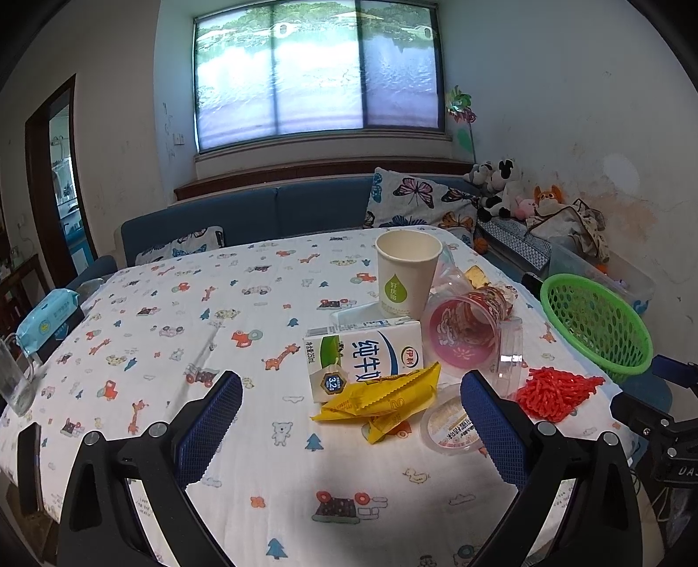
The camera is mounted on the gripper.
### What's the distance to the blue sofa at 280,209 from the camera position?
approximately 1.331 m

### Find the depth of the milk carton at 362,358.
approximately 0.232 m

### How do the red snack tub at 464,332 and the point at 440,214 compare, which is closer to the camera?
the red snack tub at 464,332

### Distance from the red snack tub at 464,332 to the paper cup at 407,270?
approximately 0.144 m

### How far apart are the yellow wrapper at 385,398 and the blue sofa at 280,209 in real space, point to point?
approximately 1.304 m

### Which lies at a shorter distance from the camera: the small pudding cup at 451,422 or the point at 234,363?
the small pudding cup at 451,422

